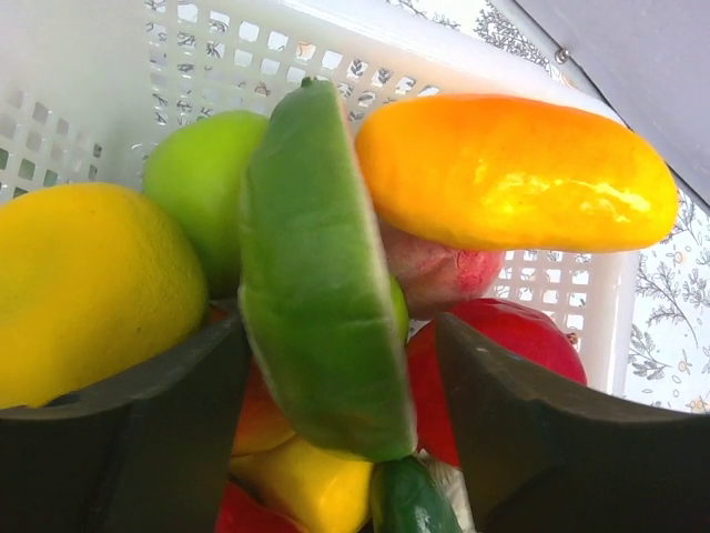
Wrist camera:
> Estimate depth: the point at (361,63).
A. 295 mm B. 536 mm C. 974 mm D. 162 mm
D
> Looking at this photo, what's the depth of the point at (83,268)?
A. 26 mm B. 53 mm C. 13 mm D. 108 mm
D
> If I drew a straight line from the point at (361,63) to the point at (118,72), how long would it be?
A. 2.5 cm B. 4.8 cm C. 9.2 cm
C
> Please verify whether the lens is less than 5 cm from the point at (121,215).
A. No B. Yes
A
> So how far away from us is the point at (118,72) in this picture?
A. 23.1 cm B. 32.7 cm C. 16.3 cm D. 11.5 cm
C
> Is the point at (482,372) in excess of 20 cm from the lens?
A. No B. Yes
A
